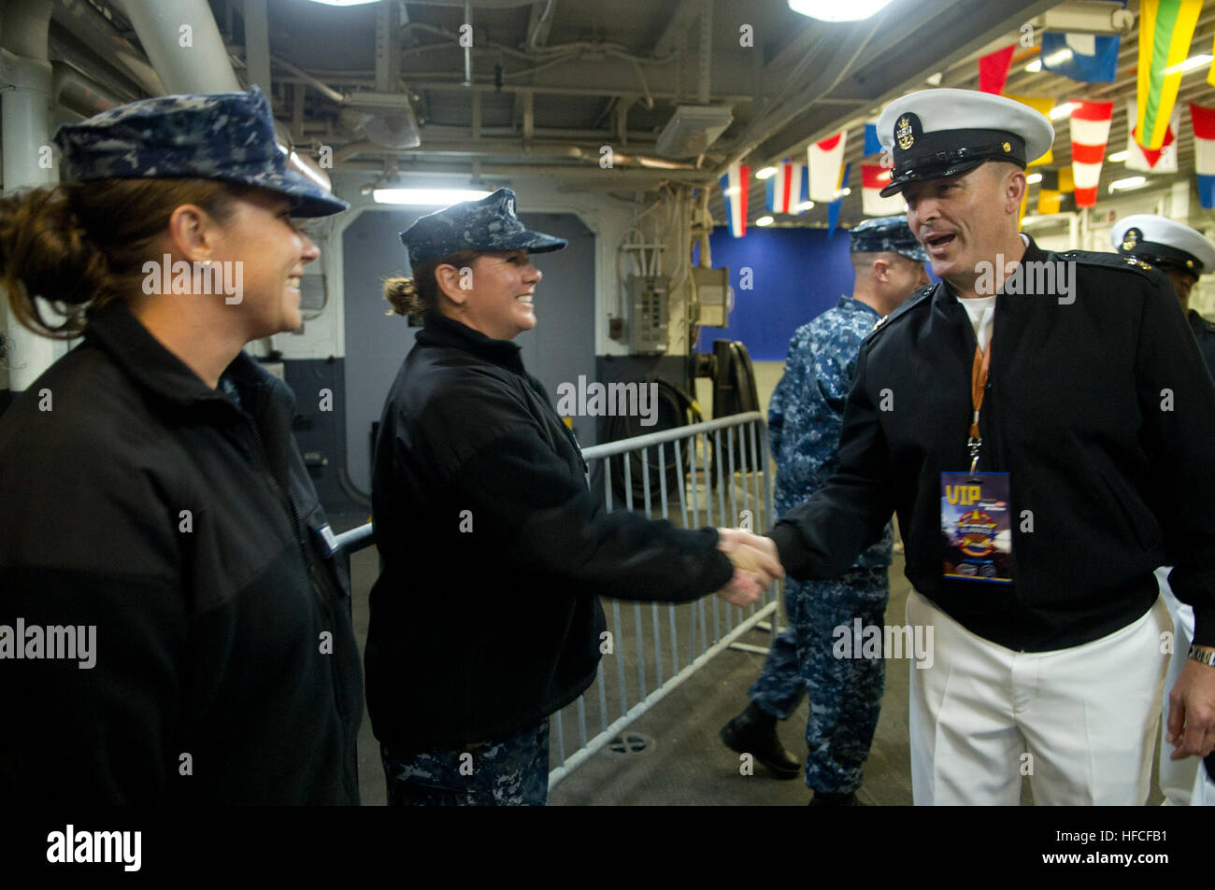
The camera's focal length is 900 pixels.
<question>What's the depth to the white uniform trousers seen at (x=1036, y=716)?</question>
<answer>I'd estimate 117.2 centimetres.</answer>
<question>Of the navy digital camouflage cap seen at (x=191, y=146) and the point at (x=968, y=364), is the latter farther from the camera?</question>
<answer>Yes.</answer>
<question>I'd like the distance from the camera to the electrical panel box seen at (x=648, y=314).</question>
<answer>The electrical panel box seen at (x=648, y=314) sits about 484.4 centimetres away.</answer>
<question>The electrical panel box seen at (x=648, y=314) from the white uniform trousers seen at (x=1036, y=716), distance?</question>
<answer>roughly 383.6 centimetres</answer>
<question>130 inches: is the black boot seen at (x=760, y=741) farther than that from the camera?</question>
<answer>No.</answer>
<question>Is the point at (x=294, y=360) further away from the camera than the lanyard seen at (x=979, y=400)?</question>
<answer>Yes.</answer>
